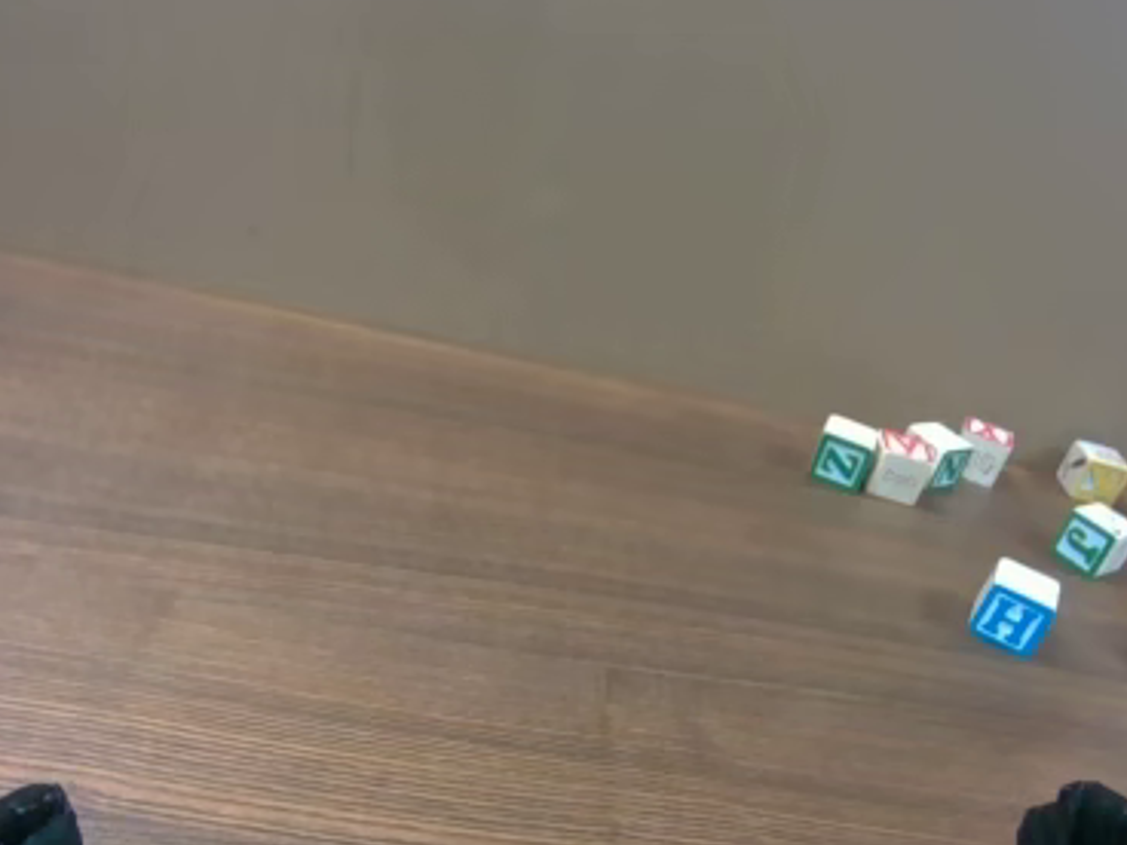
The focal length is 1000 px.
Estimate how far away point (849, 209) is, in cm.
58.4
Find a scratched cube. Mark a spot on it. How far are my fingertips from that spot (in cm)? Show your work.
Where the fingertips would meet: at (559, 837), depth ~ 9.5 cm
Scratched cube: at (1012, 616), depth ~ 46.0 cm
Forward = object depth - fingertip depth = 46.0 - 9.5 = 36.5 cm
Right of the fingertips ~ 20.6 cm
Down from the fingertips ~ 2.7 cm
Straight-line distance = sqrt(forward**2 + right**2 + down**2) = sqrt(36.5**2 + 20.6**2 + 2.7**2) = 42.0 cm
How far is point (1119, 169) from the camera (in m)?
0.58
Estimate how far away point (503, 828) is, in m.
0.30
